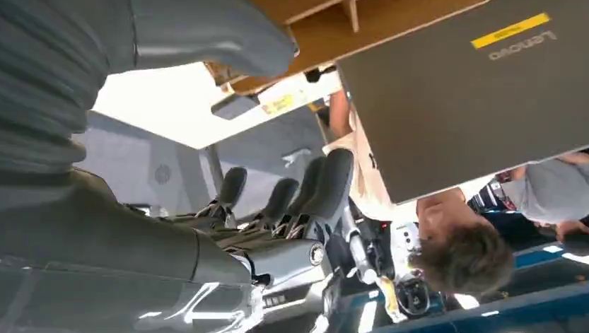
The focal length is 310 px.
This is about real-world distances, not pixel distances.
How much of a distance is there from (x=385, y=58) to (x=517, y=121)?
0.505 feet

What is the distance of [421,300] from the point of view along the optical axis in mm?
2013

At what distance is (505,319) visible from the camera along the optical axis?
329.5 cm

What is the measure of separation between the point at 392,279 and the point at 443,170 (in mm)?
1891

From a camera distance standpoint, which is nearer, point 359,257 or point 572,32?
point 572,32

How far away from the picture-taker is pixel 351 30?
0.211 meters

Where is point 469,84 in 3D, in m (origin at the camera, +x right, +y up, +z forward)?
(0.183, 0.086, 0.318)

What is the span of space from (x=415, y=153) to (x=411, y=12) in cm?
14.3

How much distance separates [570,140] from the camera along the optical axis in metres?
0.269

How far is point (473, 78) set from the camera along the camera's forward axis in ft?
1.047

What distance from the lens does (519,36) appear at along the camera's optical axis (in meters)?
0.320

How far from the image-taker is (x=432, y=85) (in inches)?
13.02

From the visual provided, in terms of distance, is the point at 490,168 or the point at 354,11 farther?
the point at 490,168

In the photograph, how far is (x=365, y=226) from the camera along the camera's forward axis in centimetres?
201.5

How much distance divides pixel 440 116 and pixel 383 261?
6.078 ft

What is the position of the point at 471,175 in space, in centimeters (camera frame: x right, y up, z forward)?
(16.5, -0.9, 28.4)

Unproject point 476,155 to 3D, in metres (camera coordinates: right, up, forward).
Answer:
(0.173, 0.010, 0.289)

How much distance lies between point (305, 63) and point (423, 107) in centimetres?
17.3

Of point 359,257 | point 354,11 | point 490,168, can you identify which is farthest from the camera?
point 359,257

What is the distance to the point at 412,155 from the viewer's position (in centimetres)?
30.9

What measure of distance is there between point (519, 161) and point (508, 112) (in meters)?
0.052

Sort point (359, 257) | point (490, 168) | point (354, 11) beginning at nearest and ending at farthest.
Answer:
point (354, 11) < point (490, 168) < point (359, 257)
